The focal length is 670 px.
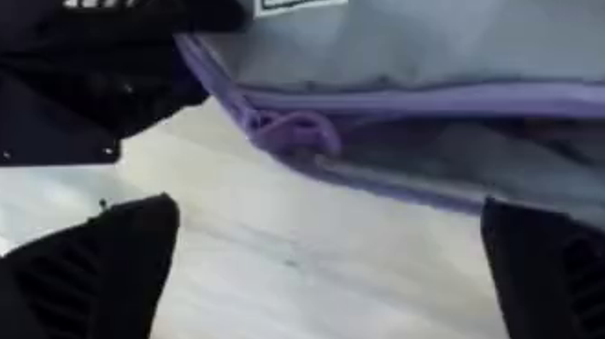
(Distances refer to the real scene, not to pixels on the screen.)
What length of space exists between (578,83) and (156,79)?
0.479 ft

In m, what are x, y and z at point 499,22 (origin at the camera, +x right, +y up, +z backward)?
(0.059, 0.044, -0.200)

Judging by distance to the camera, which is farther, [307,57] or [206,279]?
[206,279]

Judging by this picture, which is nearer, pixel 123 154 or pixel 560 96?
pixel 560 96

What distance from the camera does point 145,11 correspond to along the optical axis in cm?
23.4

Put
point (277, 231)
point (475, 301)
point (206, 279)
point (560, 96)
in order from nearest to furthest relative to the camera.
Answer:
point (560, 96) < point (475, 301) < point (277, 231) < point (206, 279)

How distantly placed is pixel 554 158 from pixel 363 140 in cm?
6.5

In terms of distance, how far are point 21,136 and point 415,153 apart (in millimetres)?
138

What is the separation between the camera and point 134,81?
0.812ft

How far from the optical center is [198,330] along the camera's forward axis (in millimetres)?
469

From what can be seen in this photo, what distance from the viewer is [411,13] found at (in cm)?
21.9

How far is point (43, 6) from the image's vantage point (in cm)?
21.4

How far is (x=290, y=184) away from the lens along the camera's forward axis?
0.369 m

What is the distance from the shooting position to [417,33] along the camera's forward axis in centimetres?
21.5

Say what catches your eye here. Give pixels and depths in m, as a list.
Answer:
- pouch [521, 2]: 0.199 m

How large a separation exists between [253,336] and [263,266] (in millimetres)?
65

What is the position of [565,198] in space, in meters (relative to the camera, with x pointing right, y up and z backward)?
(0.087, -0.010, -0.219)

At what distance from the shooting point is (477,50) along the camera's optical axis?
201 mm
